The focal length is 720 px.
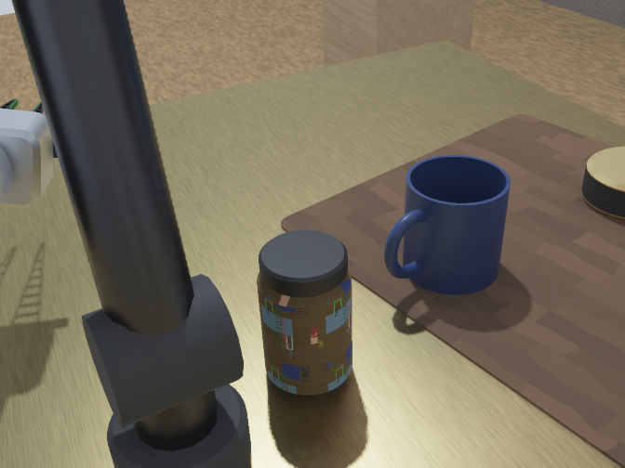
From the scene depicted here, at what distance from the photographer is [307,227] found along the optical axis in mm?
659

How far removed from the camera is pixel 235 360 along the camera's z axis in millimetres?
387

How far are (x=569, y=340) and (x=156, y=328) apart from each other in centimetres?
30.8

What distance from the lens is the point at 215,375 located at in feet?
1.264

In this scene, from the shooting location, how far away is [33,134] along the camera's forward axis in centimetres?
48.9

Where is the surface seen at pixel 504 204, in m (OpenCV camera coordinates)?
(0.143, -0.022, 0.544)

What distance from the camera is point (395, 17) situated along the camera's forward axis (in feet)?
5.643

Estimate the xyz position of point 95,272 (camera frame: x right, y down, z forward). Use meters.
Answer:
(-0.111, 0.020, 0.365)

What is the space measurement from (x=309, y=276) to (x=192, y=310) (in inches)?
3.25

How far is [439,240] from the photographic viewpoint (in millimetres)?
547

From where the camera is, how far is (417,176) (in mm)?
582

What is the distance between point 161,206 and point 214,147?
0.458 meters

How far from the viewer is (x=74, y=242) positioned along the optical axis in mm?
656
